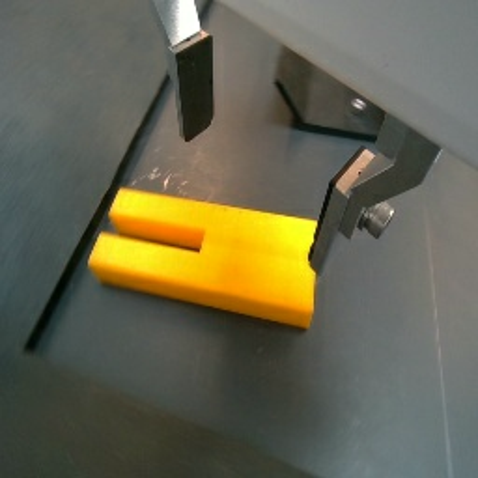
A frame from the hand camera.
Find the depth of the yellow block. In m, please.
0.189 m

